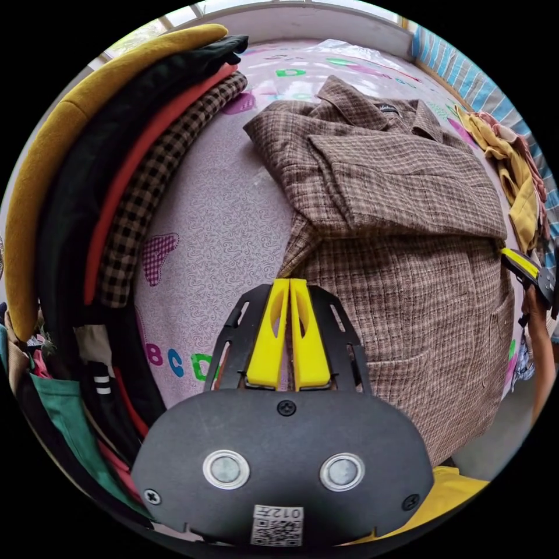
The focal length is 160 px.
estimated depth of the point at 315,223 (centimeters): 13.4
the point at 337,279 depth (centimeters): 15.7
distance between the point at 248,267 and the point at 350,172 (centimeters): 14.2
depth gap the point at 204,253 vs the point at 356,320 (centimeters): 3.0
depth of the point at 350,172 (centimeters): 12.6
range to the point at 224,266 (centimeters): 17.8
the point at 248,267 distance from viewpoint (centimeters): 17.6
